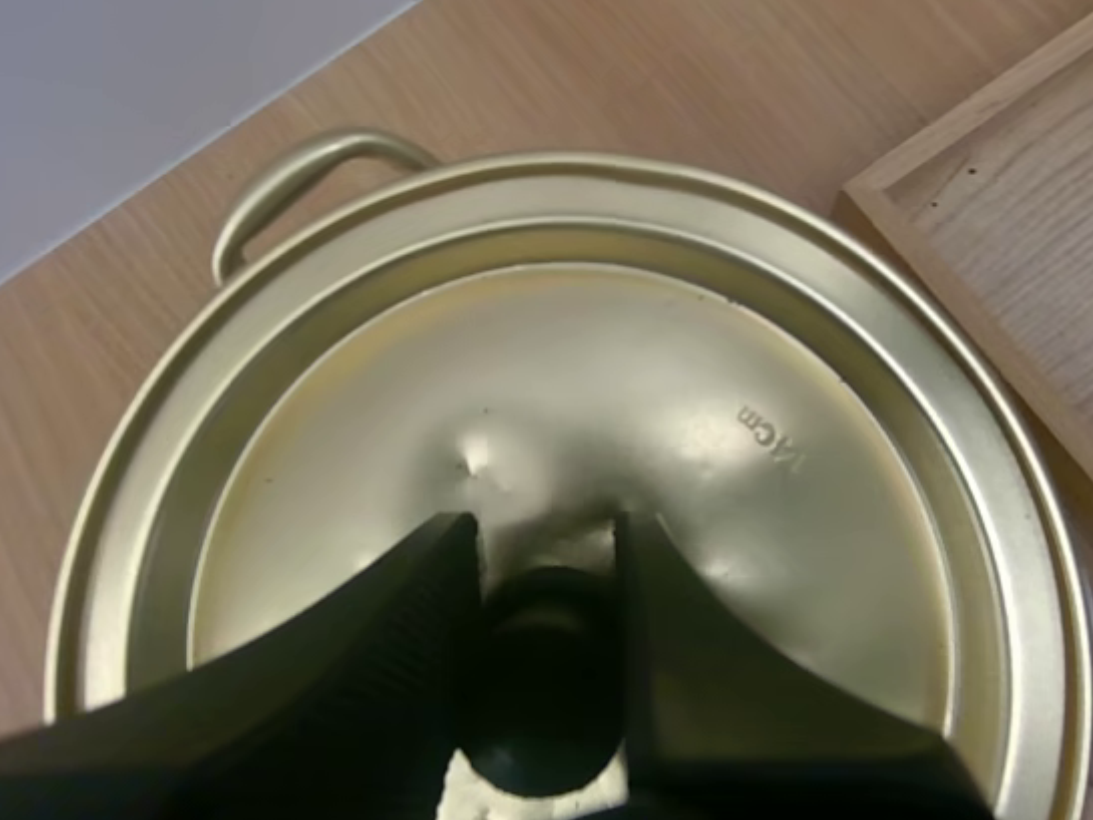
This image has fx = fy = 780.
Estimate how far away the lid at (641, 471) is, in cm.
13.5
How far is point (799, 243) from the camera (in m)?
0.14
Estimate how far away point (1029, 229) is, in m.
0.22
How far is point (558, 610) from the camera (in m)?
0.12
